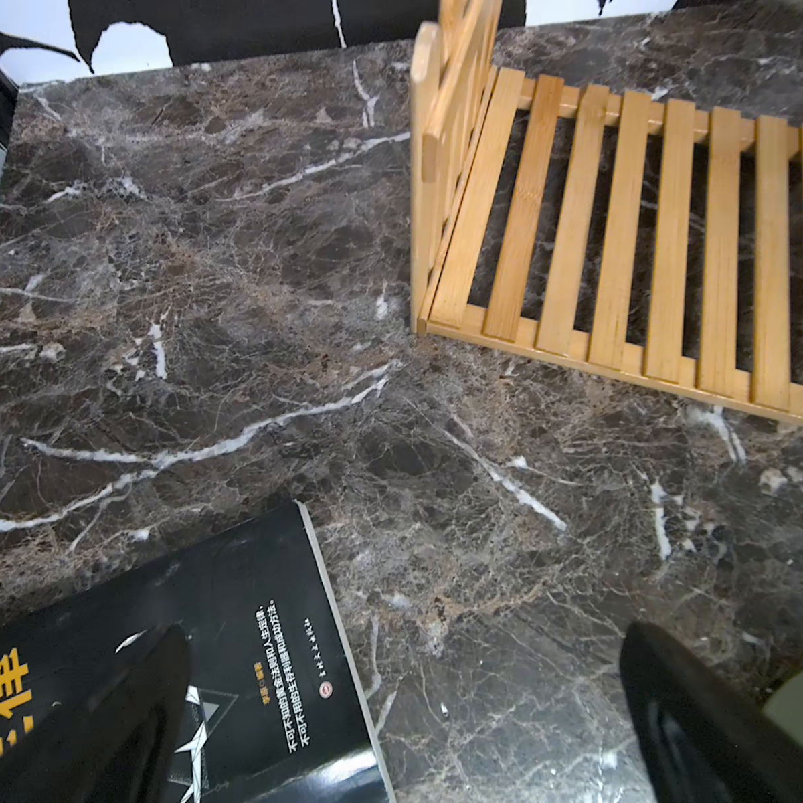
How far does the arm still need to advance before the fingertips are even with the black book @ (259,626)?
88 mm

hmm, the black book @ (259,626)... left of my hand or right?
left

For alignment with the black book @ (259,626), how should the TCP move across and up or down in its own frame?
71 mm left / 113 mm down

